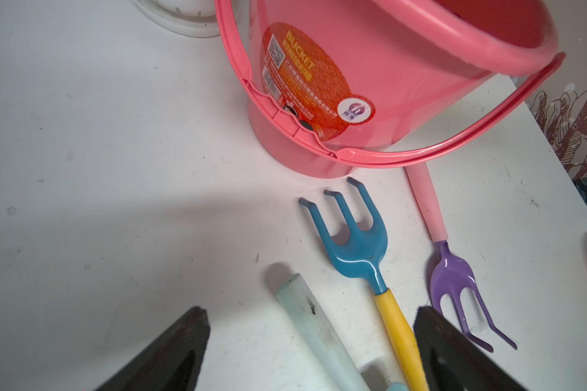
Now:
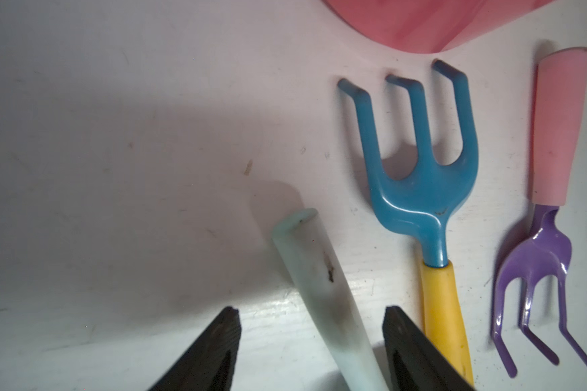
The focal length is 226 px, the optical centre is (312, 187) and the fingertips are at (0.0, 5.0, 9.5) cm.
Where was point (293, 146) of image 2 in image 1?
[281, 239]
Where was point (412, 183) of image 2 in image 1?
[350, 245]
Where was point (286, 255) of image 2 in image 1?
[285, 304]
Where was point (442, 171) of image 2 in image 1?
[366, 234]
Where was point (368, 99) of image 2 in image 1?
[315, 206]
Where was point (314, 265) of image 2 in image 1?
[302, 305]
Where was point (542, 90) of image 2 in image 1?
[411, 179]
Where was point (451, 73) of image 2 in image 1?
[355, 183]
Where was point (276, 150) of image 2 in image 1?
[271, 244]
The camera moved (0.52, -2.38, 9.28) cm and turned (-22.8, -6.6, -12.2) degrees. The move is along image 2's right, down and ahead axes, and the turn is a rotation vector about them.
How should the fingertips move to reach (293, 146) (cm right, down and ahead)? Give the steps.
In image 1: (281, 239)
Lens distortion: small, but non-square pixels can throw off triangulation
Depth ~ 12.1 cm
Right of the camera = (x - centre x) * depth / focal length = (293 - 312) * 12.1 / 226 = -1.0 cm
Down from the camera = (y - centre y) * depth / focal length = (146 - 187) * 12.1 / 226 = -2.2 cm
From the fingertips = (right, down, depth) - fingertips = (-1.0, -2.2, 12.1) - (0.0, 5.0, 9.5) = (-1.0, -7.2, 2.6) cm
Is that point where the fingertips would close? no
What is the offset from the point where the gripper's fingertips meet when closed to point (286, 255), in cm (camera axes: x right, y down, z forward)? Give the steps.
In image 1: (285, 304)
Lens distortion: small, but non-square pixels can throw off triangulation
Depth ~ 10.2 cm
Right of the camera ~ -1.2 cm
Down from the camera ~ 2.9 cm
From the fingertips = (right, down, depth) - fingertips = (-1.2, 2.9, 10.2) - (0.0, 5.0, 9.5) = (-1.2, -2.1, 0.7) cm
Is that point where the fingertips would close? no
